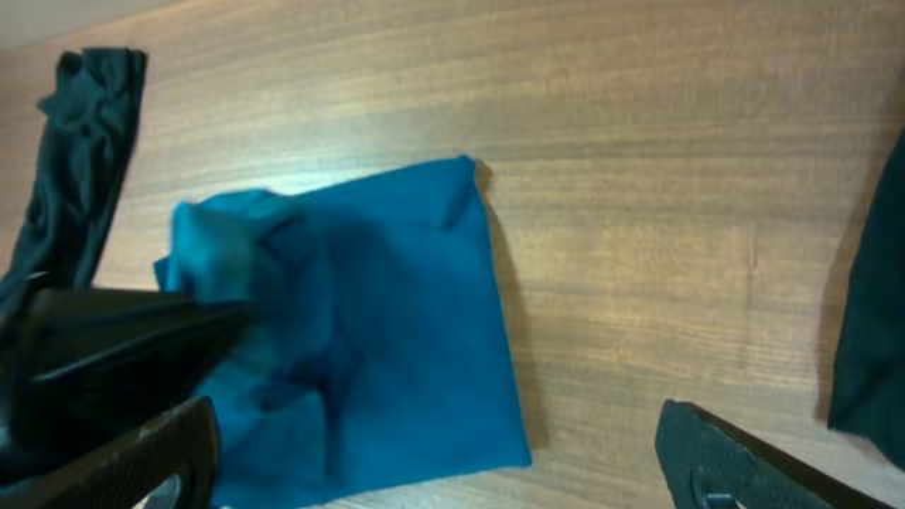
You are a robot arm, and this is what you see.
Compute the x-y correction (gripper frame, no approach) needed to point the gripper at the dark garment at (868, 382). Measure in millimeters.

230 mm right; 97 mm down

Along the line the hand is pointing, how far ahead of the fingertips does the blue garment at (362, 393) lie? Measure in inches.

around 8 in

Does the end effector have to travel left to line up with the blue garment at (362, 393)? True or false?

true

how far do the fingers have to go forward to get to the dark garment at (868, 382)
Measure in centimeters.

around 13 cm

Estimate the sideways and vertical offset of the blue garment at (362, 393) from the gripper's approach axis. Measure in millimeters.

65 mm left; 168 mm down

